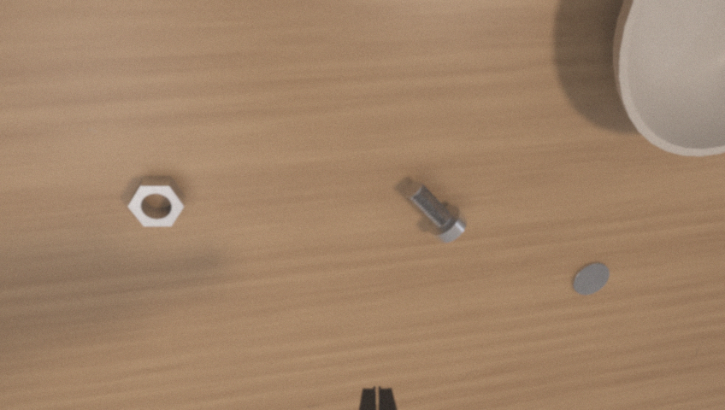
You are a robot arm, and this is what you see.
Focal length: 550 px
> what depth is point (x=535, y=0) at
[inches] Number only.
7.6
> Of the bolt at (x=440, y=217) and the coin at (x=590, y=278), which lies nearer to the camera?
bolt
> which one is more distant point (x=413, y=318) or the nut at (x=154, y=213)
point (x=413, y=318)
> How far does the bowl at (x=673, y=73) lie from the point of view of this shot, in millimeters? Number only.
215
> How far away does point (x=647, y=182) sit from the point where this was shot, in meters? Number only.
0.244
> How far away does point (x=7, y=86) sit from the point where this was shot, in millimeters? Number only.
171
